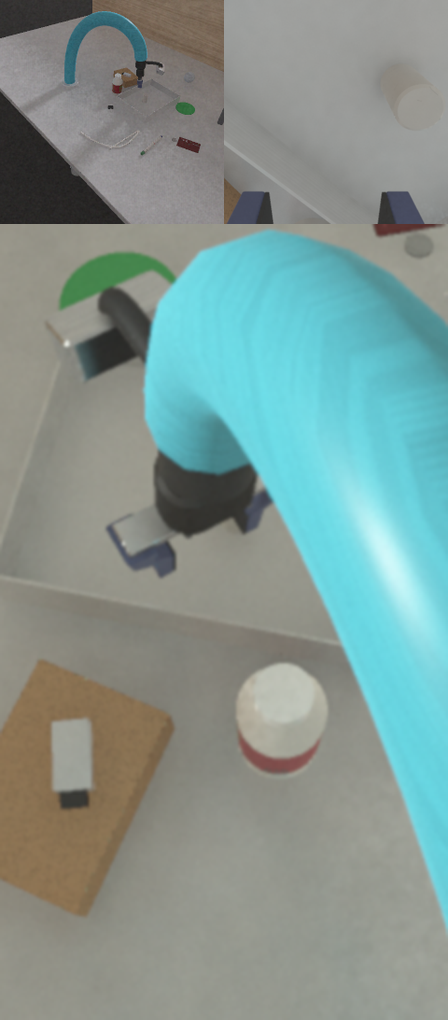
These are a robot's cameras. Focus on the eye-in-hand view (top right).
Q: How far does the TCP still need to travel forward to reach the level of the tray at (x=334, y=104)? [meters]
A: 0.074 meters
